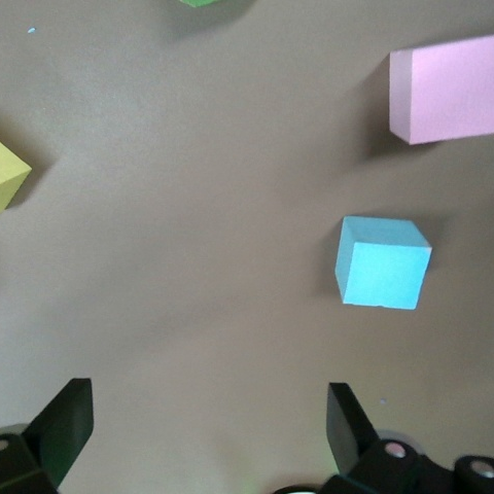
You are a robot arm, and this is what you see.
Operator: Let me know whether the light blue block exceeds 100 mm in width.
A) No
B) Yes
Robot: A
Operator: Where along the depth axis is the light blue block, counting from the camera?
A) 481 mm
B) 323 mm
C) 145 mm
D) 217 mm
Robot: B
